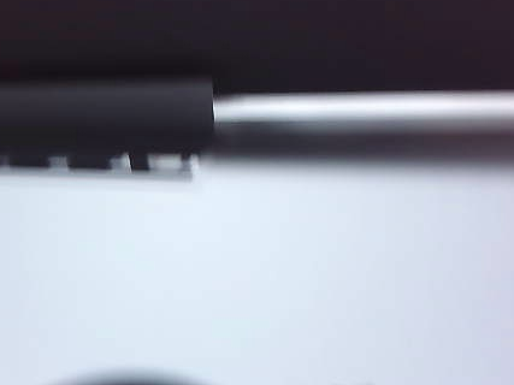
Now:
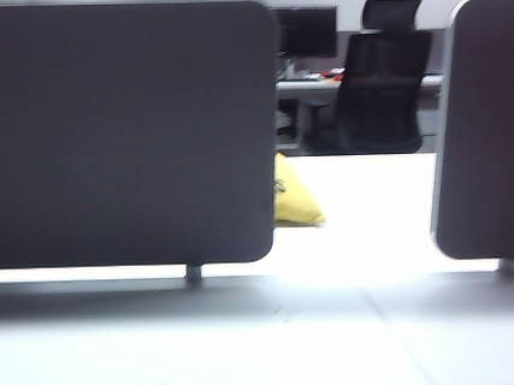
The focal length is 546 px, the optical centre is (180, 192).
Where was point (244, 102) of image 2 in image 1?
out of view
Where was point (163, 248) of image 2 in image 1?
out of view
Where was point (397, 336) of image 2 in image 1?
out of view
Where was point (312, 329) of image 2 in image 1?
out of view
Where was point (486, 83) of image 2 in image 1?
out of view
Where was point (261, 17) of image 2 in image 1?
out of view
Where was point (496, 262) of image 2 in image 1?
out of view
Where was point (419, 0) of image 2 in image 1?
out of view
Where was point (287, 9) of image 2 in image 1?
out of view
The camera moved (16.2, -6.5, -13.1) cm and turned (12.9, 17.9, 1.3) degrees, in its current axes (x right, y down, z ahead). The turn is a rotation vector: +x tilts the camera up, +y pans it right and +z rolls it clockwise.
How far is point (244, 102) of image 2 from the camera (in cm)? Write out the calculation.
In image 1: out of view, so can't triangulate
Depth by eye ≈ 62.2 cm
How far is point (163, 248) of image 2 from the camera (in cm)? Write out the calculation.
In image 1: out of view, so can't triangulate
Depth by eye ≈ 67.0 cm
